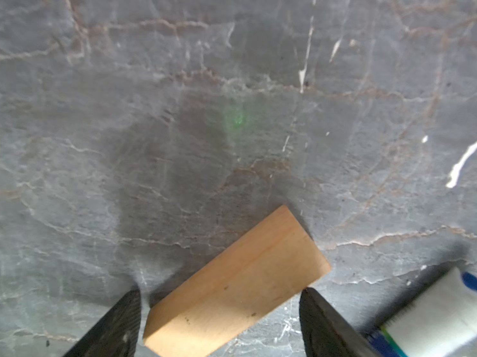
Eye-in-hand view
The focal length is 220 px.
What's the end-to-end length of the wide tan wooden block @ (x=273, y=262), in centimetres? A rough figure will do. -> 8 cm.
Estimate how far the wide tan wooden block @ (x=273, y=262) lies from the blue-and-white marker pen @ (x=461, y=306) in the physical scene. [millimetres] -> 91 mm.
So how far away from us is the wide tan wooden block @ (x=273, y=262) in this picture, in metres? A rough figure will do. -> 0.08 m.
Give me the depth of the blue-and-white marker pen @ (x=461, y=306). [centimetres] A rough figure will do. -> 9 cm.
